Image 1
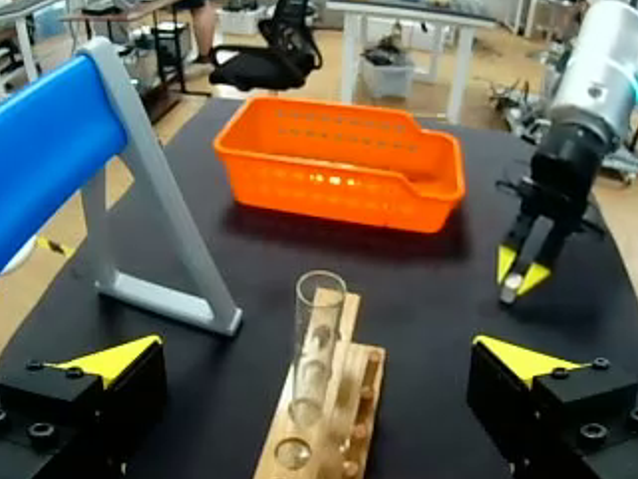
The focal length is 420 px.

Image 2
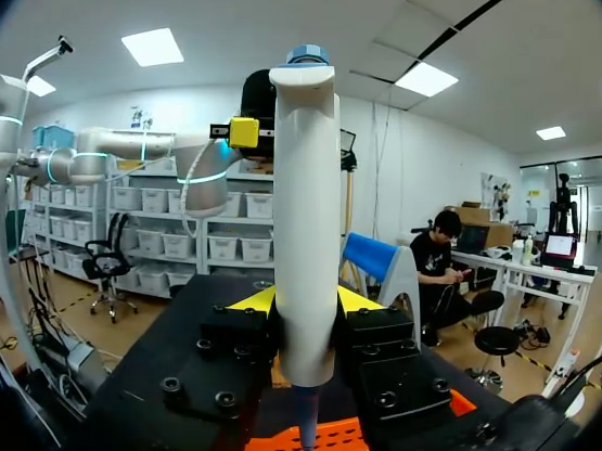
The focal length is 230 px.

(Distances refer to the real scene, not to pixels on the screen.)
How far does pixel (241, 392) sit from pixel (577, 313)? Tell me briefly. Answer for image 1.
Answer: Just about 36.6cm.
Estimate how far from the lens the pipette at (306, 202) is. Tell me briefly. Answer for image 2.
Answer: 8.0cm from the camera.
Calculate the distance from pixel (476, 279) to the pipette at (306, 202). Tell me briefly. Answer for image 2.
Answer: Just about 347.7cm.
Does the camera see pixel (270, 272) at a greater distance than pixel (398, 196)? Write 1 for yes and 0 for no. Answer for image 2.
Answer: 0
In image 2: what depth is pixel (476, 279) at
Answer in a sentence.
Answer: I'd say 243.7cm.
